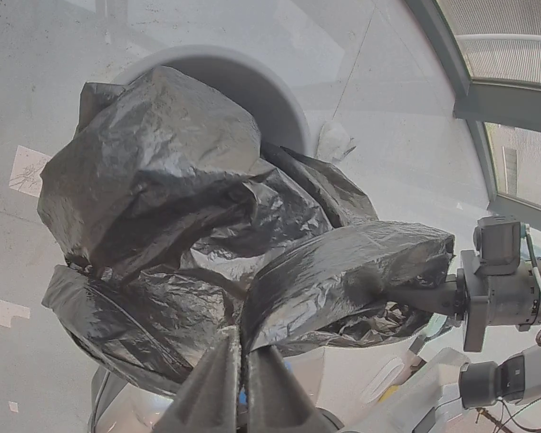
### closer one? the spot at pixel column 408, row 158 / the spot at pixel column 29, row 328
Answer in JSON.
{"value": "spot at pixel column 29, row 328"}

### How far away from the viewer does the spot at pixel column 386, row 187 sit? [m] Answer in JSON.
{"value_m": 0.769}

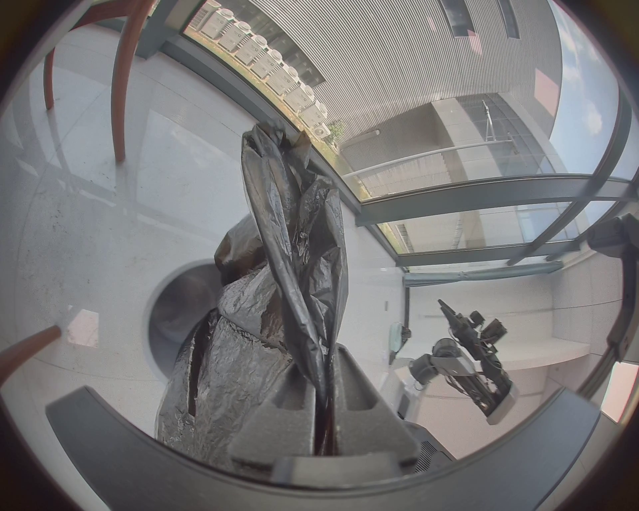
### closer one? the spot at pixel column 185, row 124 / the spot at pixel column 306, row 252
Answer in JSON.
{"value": "spot at pixel column 306, row 252"}

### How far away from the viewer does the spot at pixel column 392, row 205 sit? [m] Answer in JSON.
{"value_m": 1.105}

